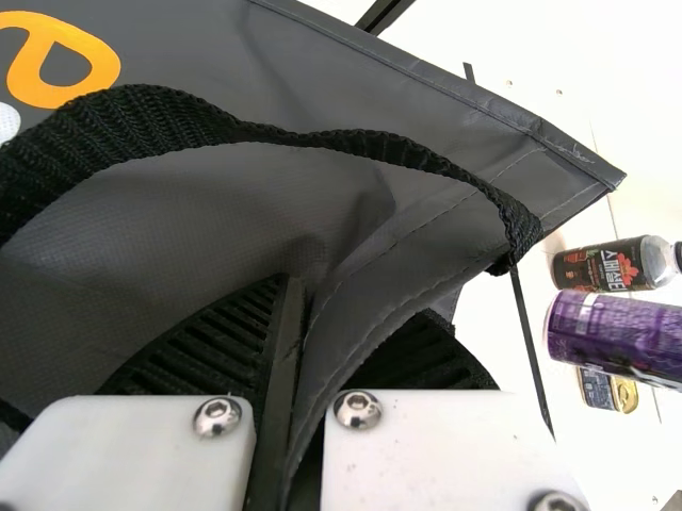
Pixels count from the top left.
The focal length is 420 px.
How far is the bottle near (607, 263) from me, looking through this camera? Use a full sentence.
Along the camera's viewing axis, the bottle near (607, 263) is 52.3 centimeters out.
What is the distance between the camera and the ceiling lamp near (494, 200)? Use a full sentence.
The camera can't see the ceiling lamp from here.
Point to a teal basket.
I can't find the teal basket in this picture.
